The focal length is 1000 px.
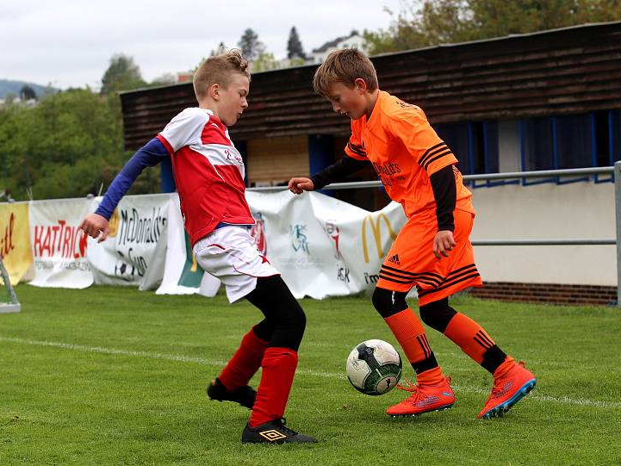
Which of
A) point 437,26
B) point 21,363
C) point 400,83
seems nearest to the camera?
point 21,363

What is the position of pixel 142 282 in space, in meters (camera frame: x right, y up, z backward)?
(-2.74, -0.80, -16.30)

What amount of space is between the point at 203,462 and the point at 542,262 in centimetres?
1449

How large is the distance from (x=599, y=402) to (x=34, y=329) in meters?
6.88

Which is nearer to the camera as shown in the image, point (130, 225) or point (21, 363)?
point (21, 363)

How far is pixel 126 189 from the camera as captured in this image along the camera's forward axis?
193 inches

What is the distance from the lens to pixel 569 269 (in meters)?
17.8

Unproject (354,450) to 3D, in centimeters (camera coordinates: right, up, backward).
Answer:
(21, -101, -466)

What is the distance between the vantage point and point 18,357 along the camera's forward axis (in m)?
8.44

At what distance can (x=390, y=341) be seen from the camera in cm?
920

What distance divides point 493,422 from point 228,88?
2257 mm

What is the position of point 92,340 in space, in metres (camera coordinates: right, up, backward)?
(-2.13, -1.05, -9.77)

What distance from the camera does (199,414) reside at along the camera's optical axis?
5.77 metres

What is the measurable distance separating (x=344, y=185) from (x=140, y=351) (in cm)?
532

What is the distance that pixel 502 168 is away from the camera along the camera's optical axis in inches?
783

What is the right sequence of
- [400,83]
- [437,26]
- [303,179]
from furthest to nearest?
[437,26] → [400,83] → [303,179]

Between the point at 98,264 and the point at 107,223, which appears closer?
the point at 107,223

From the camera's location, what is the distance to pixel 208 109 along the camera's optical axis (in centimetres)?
532

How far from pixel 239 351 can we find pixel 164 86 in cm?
2101

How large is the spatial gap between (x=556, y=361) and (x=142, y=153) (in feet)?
13.0

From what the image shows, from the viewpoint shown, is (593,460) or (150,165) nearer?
(593,460)

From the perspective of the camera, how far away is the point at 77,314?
12652mm

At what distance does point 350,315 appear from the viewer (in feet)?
37.8
